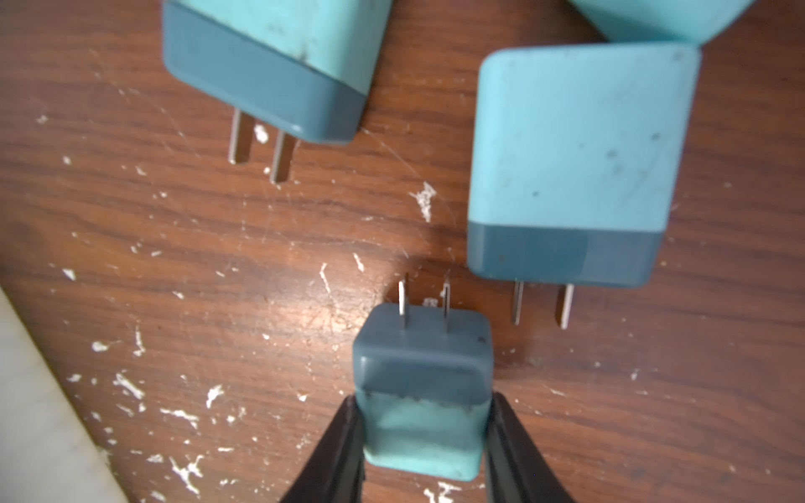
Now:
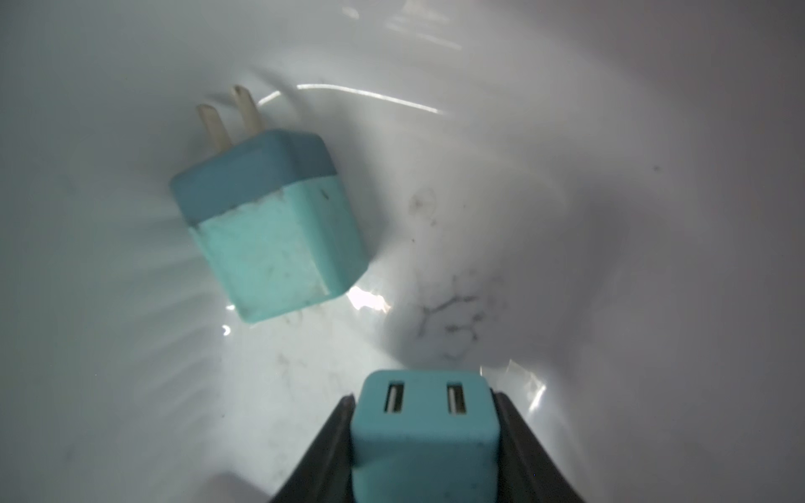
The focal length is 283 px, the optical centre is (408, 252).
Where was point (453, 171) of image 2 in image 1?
out of view
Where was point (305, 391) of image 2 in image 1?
out of view
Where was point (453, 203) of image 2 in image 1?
out of view
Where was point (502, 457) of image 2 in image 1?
on the gripper
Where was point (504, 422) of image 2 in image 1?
on the gripper
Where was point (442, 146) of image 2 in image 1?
out of view
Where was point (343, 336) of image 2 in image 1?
out of view
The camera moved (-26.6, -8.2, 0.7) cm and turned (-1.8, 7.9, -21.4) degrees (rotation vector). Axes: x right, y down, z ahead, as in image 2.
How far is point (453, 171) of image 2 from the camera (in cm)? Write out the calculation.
Same point in image 1: out of view, so can't triangulate
Depth by eye ≈ 9.0 cm
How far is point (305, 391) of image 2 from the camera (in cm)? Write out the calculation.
Same point in image 1: out of view, so can't triangulate
Depth by eye ≈ 12.4 cm
